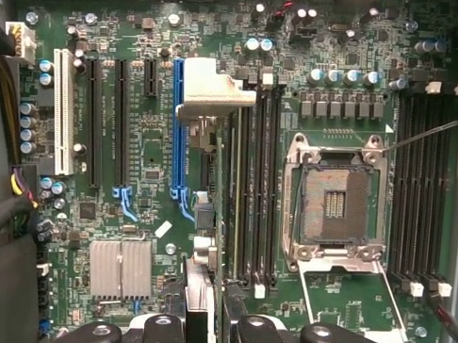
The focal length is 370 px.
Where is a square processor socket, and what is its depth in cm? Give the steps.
Position in the image: (335, 192)
Opposite edges: (336, 167), (336, 243)
Size in the image = 243 - 167 = 76 px
Physical size ~ 5.7 cm
Distance from the camera = focal length * physical size / size in the image = 370 * 5.7 / 76 = 27.8 cm
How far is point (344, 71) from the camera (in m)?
0.266
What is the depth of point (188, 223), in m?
0.274
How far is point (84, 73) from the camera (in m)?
0.265
